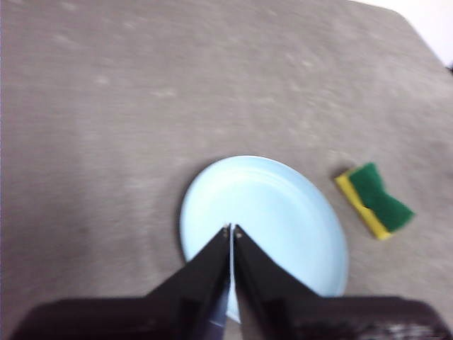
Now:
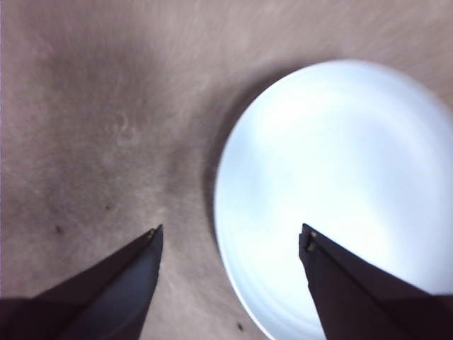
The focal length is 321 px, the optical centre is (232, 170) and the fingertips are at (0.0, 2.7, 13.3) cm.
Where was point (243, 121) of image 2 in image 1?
[202, 177]
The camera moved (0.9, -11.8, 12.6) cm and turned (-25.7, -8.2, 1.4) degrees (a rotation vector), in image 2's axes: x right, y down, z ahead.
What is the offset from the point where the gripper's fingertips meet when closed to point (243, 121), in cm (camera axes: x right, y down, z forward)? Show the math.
In image 1: (202, 177)
Lens distortion: small
Without the rotation = (202, 177) rotated by (25.7, 8.2, -1.4) degrees = (246, 24)
Shift in y = 24 - 121 = -97 px
Pixels from centre = 24 - 170 = -146 px
Depth = (focal length * move down - pixels from centre * move ahead) / shift = (321 * (-11.8) - (-146) * 12.6) / (-97) = (-3787.8 - (-1839.6)) / (-97) = -1948.2 / (-97) = 20.1 cm
Right of the camera = (x - centre x) * depth / focal length = (243 - 232) * 20.1 / 321 = 0.7 cm
Down from the camera = (y - centre y) * depth / focal length = (121 - 170) * 20.1 / 321 = -3.1 cm
Offset = (right, down, depth) - fingertips = (0.7, -3.1, 20.1) - (0.0, 2.7, 13.3) = (0.7, -5.8, 6.8) cm
If I closed now, would that point be between the fingertips? no
